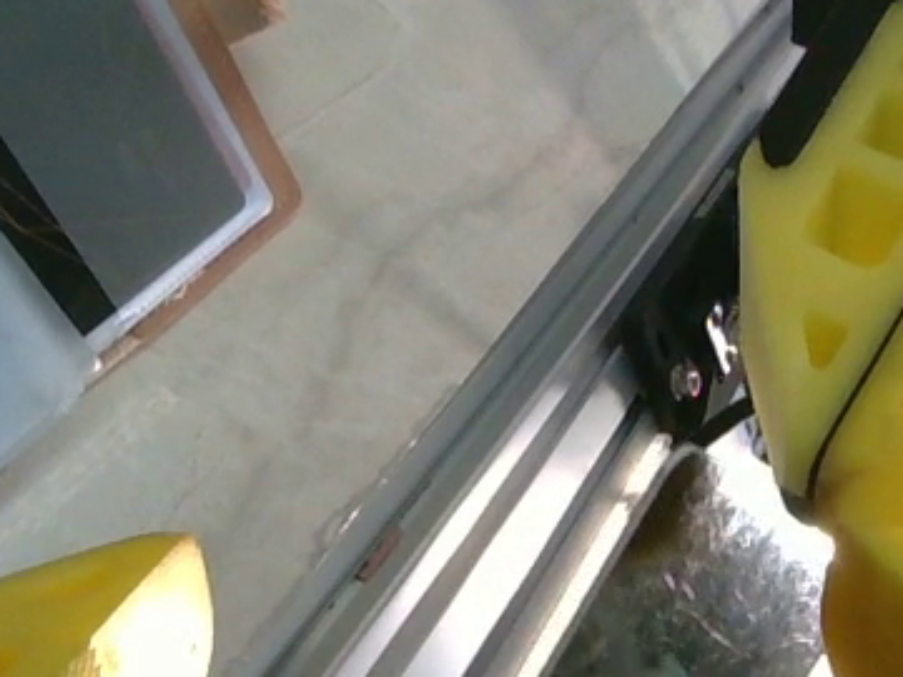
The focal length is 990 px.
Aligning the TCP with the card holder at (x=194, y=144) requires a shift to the left.
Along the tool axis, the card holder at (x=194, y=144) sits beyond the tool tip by 13.4 centimetres.
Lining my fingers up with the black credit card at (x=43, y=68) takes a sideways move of 9.0 centimetres to the left.
